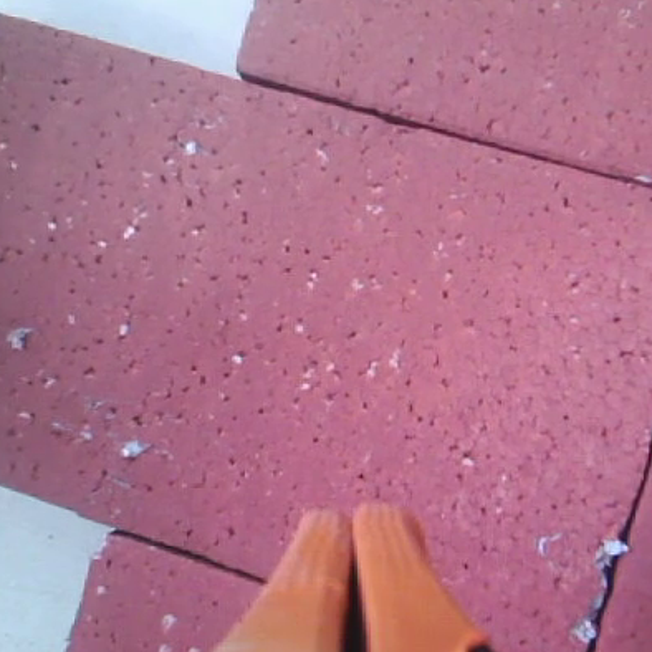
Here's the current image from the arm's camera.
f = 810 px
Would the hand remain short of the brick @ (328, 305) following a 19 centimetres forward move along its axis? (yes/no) No.
